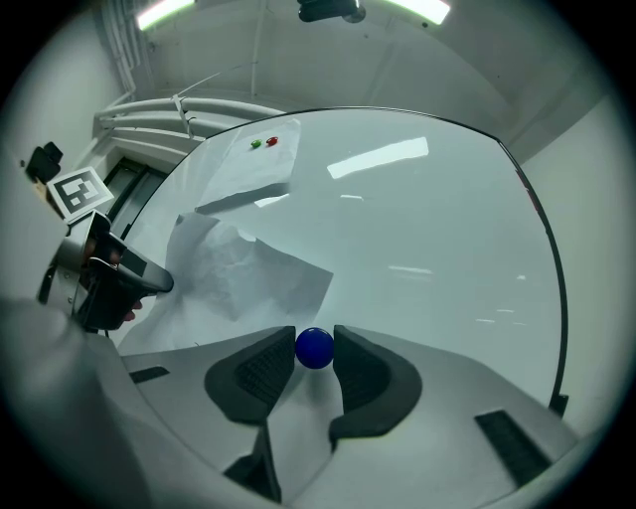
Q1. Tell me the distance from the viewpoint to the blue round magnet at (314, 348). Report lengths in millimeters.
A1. roughly 100mm

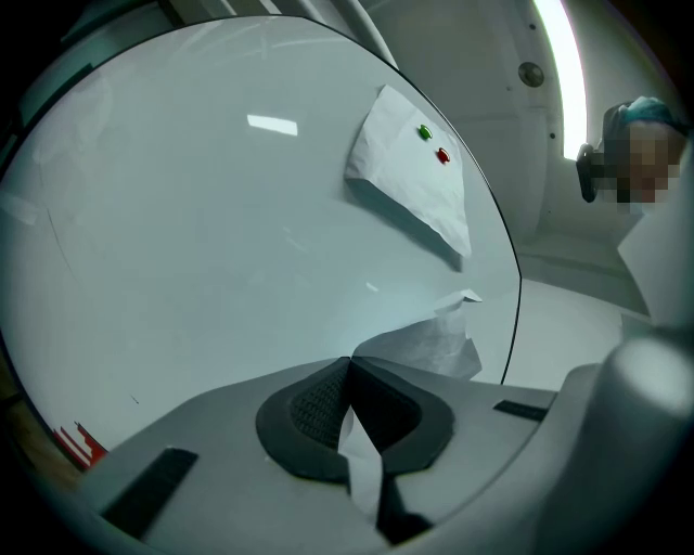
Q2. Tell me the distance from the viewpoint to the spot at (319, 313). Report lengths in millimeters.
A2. roughly 112mm

